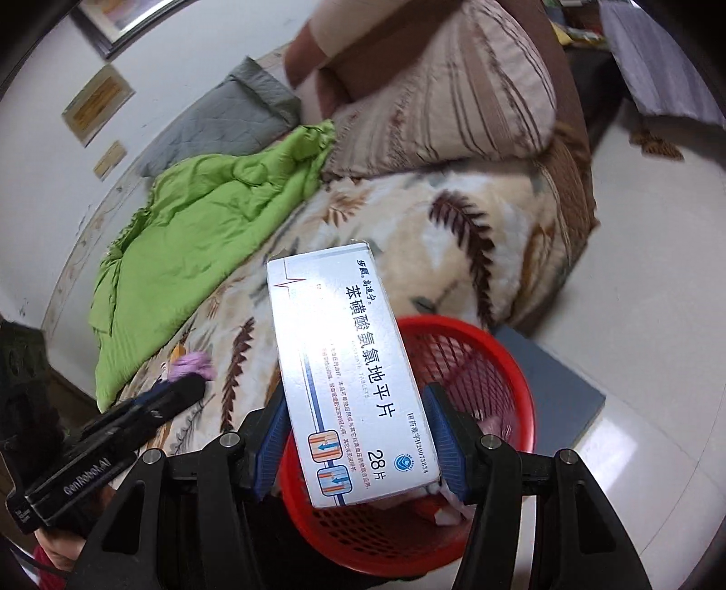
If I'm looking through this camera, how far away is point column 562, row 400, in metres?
0.263
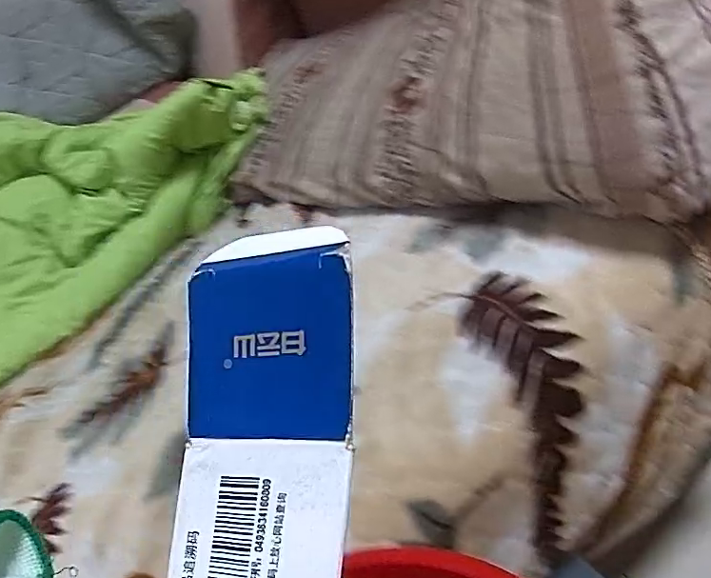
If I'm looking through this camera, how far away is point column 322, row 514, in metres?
0.093
